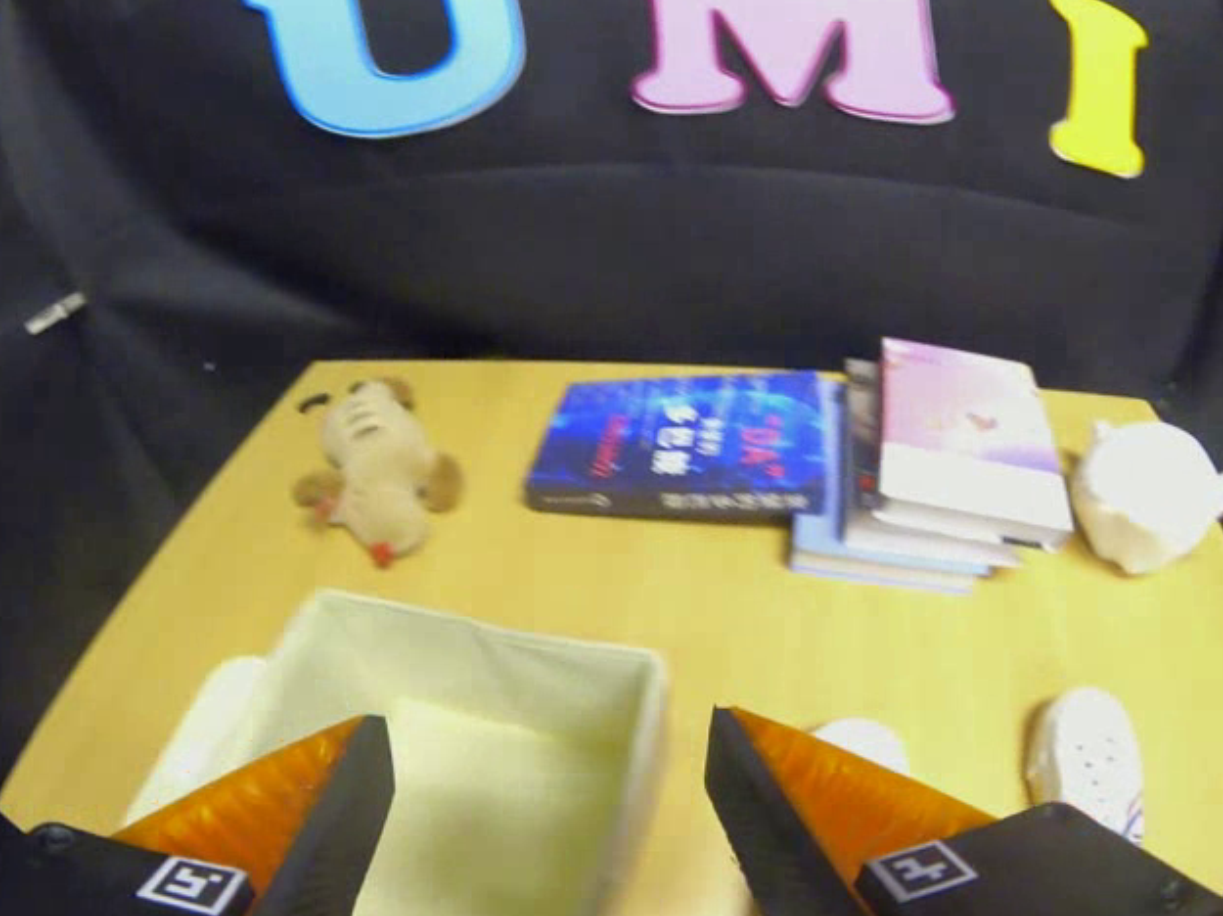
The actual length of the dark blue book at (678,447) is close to 0.260 m.
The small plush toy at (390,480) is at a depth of 0.582 m.
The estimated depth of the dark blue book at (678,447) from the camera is 0.558 m.
